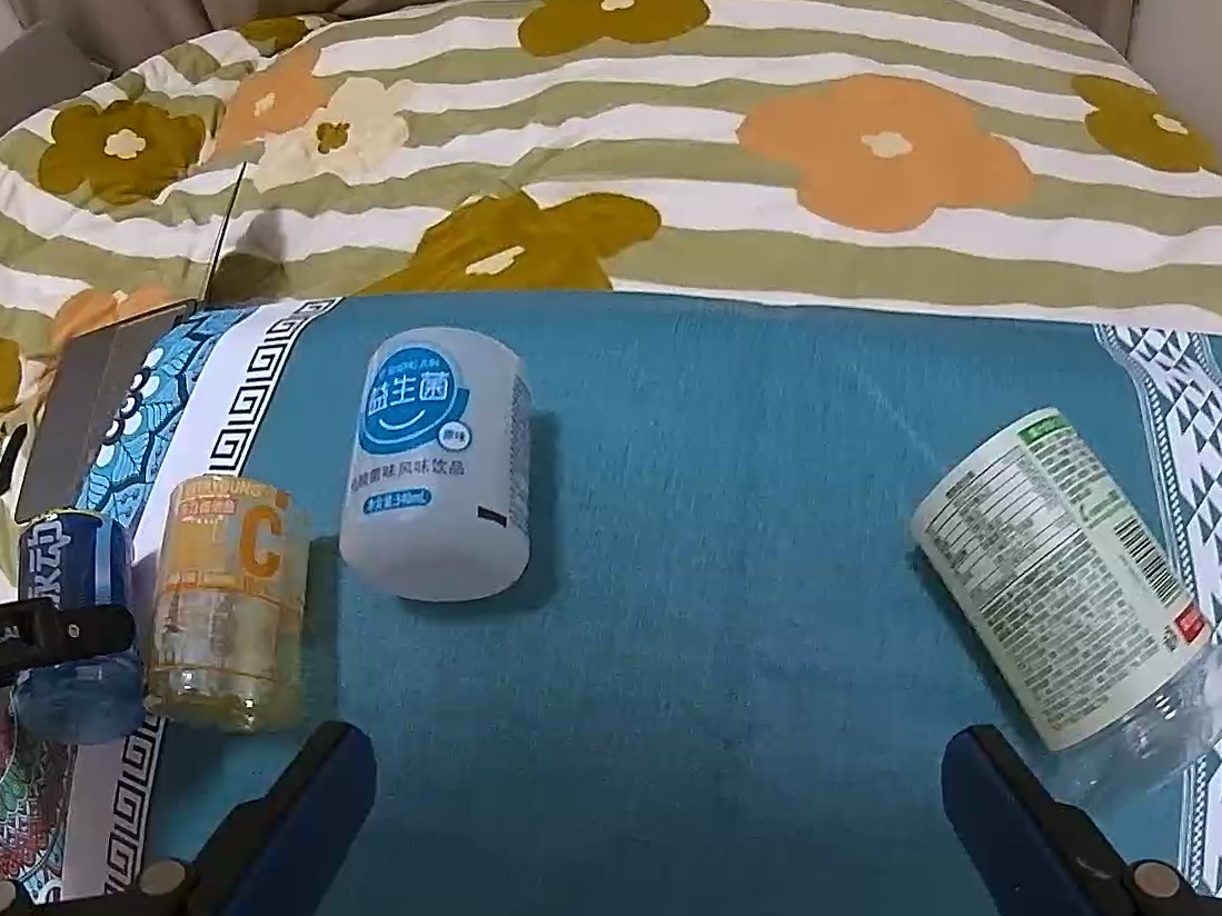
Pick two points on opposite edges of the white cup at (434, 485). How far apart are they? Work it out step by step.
Actual span ~ 9.1 cm
Opposite edges: (434, 603), (436, 327)
Span in the image = sqrt((436 - 434)**2 + (603 - 327)**2) = 276 px
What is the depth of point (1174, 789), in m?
0.172
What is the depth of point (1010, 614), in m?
0.167
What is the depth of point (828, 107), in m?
0.600
